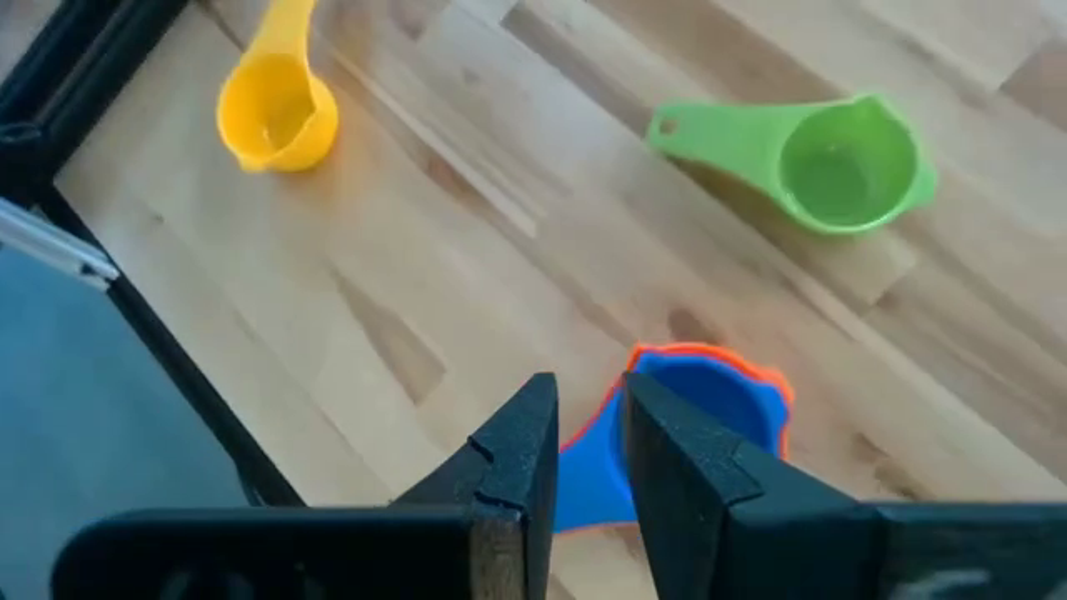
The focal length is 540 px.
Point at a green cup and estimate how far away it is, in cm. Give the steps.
Position in the image: (827, 155)
Edges: (789, 105), (794, 217)
Size in pixels = sqrt((794 - 789)^2 + (217 - 105)^2) = 112 px
Actual size ≈ 5.7 cm
Depth = focal length * actual size / size in pixels = 540 * 5.7 / 112 = 27.5 cm
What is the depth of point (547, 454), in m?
0.074
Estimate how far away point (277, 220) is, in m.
0.379
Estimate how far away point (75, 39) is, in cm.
41.7
